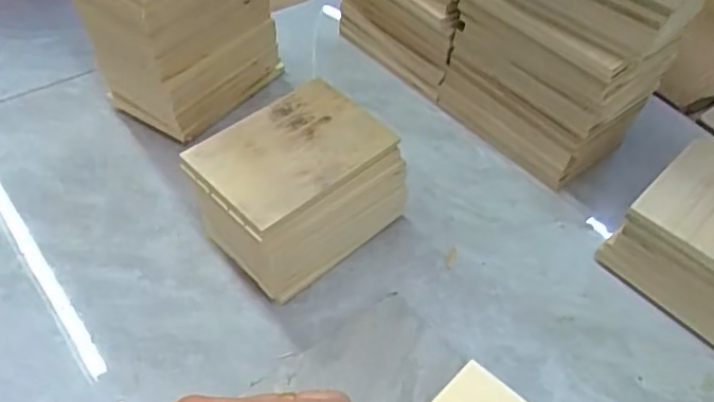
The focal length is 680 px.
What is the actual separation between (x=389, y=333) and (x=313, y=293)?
5.4cm

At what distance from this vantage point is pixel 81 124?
49.7 cm

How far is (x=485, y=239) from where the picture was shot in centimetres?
45.2

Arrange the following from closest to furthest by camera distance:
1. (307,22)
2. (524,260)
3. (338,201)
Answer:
1. (338,201)
2. (524,260)
3. (307,22)

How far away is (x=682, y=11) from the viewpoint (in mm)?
363

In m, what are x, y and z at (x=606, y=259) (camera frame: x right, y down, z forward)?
(0.161, 0.038, 0.436)

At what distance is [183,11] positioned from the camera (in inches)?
17.19

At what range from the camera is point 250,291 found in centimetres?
40.9

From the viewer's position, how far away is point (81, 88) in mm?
522

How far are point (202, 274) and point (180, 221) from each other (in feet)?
0.150

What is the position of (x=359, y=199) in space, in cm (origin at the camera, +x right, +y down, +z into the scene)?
(0.2, -0.1, 40.5)

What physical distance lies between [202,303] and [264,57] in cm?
21.1

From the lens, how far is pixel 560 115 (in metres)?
0.457

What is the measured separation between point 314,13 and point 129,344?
0.360 metres

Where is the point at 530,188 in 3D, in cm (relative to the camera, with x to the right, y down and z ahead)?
(12.5, -0.9, 49.1)

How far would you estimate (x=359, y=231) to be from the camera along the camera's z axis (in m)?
0.429

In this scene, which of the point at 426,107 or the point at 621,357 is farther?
the point at 426,107

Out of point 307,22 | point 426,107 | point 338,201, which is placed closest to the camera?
point 338,201

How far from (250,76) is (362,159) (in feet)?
0.545

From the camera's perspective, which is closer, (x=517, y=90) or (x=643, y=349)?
(x=643, y=349)

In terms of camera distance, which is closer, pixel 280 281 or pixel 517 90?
pixel 280 281

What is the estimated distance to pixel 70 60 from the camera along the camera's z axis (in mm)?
551

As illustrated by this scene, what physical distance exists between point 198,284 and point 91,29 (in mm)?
184
